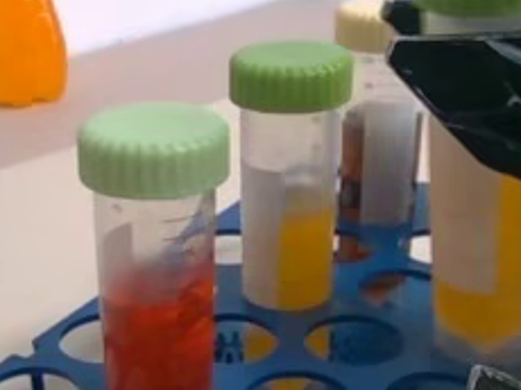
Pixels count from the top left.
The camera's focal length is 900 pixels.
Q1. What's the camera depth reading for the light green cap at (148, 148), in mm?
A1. 187 millimetres.

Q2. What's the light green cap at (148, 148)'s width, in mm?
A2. 32 millimetres.

